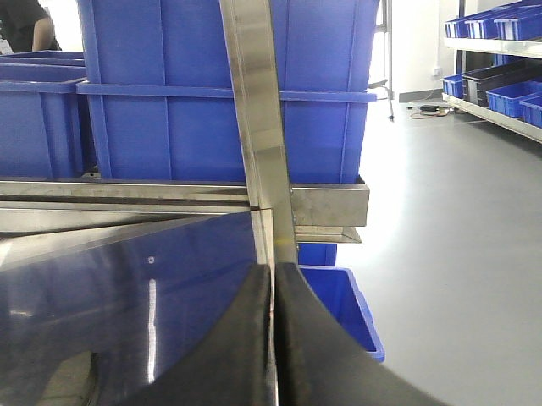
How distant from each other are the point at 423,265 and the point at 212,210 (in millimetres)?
1596

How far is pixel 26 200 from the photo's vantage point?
679mm

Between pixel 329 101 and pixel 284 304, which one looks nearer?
pixel 284 304

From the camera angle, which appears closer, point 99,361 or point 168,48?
point 99,361

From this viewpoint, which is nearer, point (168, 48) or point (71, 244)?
point (71, 244)

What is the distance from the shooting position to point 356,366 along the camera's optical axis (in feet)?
0.227

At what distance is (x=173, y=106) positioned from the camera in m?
0.671

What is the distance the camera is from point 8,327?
0.411 m

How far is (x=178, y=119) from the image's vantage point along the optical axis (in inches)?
26.76

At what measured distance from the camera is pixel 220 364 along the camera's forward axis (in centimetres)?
7.0

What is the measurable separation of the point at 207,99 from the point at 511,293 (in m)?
1.635

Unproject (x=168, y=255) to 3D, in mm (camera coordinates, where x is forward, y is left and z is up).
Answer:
(533, 129, -83)

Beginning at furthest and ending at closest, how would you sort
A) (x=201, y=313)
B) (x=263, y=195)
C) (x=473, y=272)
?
(x=473, y=272) > (x=263, y=195) > (x=201, y=313)

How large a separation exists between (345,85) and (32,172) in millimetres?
539

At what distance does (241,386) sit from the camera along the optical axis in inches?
2.49

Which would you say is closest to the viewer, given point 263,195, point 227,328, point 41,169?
point 227,328

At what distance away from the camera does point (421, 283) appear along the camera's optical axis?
6.119 ft

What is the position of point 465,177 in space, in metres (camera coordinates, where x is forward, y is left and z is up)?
(2.927, -1.352, 0.095)

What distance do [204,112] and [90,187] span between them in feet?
0.718

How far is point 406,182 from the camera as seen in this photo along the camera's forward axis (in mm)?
2942

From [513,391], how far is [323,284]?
0.680 meters

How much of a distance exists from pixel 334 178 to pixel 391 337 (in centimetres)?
107.7

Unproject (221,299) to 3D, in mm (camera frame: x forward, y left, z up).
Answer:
(428, 50, -112)
